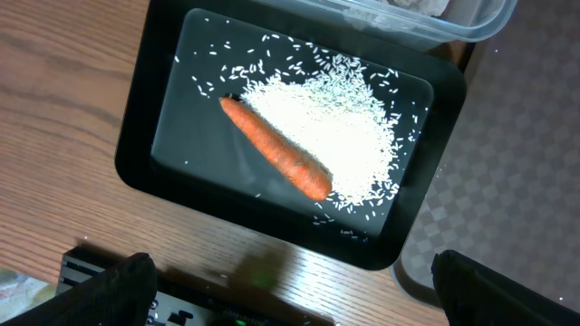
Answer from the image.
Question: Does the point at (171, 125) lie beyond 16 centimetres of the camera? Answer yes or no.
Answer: yes

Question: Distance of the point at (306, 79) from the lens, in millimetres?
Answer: Approximately 278 millimetres.

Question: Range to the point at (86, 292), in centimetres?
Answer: 6.8 centimetres or so.

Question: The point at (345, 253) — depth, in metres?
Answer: It's about 0.281 metres away.

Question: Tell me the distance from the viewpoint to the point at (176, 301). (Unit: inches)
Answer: I'd say 11.8 inches.

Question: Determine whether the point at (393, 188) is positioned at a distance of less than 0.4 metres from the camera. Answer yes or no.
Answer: yes

